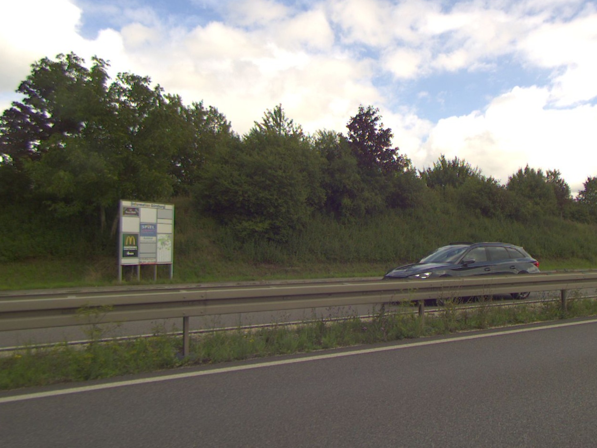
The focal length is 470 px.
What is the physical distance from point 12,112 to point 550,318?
25.0 meters

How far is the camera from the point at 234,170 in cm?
2692

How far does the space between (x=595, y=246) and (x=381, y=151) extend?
21618mm

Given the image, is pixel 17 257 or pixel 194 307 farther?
pixel 17 257

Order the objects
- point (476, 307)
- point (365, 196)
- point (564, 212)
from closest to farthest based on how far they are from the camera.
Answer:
point (476, 307)
point (365, 196)
point (564, 212)

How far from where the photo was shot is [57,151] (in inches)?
857

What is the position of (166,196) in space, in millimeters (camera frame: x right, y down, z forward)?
(-6442, -1294, 23842)

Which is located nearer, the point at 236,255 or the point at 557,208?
the point at 236,255

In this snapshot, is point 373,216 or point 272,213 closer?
point 272,213

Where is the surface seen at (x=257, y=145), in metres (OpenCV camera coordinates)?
(-2.43, -4.52, 28.64)

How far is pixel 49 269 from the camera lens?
69.3 feet

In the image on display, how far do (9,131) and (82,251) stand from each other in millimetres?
6034

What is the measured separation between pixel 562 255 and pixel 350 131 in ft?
65.1

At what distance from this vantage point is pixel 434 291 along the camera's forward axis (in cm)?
774

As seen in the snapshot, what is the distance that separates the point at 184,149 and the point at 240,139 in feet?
15.8

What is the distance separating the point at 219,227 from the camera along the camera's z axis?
26.5m

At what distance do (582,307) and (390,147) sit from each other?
24.6 metres

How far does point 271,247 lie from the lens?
85.2 ft

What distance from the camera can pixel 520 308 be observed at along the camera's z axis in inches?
361

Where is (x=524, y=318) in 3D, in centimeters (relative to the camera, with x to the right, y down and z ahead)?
(412, 166, 818)

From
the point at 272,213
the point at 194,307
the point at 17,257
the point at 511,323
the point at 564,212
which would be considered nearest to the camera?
the point at 194,307

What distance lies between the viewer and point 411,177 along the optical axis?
36293 millimetres

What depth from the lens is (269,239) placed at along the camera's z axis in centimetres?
2695
